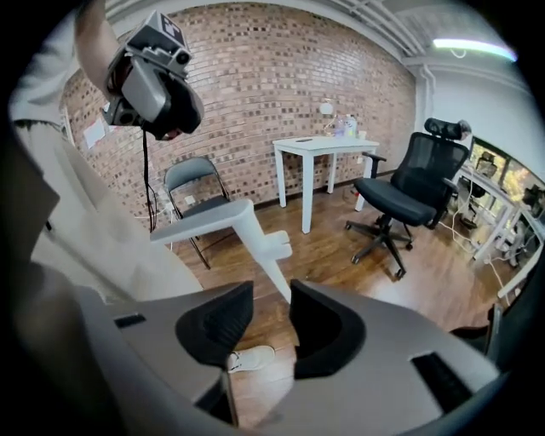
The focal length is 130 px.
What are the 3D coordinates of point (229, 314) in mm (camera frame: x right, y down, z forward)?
(-28, 64, 69)

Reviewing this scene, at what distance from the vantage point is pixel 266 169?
1.342 m

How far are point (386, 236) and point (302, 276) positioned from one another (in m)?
0.714

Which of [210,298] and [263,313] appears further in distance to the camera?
[263,313]

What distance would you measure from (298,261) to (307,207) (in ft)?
1.434

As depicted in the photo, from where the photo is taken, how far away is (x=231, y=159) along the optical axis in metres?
1.171

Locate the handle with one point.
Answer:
(271, 267)

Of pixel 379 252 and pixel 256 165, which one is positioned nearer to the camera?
pixel 379 252

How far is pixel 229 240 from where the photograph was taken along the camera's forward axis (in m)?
1.218

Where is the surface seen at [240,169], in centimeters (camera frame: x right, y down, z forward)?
(-32.6, -49.1, 125.3)

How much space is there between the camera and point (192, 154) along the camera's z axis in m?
1.020

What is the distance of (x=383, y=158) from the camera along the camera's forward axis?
2.353 feet

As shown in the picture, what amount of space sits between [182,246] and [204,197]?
0.586 m

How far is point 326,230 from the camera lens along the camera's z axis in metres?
1.159

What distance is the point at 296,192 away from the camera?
5.392ft

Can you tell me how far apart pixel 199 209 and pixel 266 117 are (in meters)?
1.044

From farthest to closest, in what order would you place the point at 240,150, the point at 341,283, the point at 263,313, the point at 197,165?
the point at 240,150 > the point at 197,165 > the point at 341,283 > the point at 263,313

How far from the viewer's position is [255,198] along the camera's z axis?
1.496m
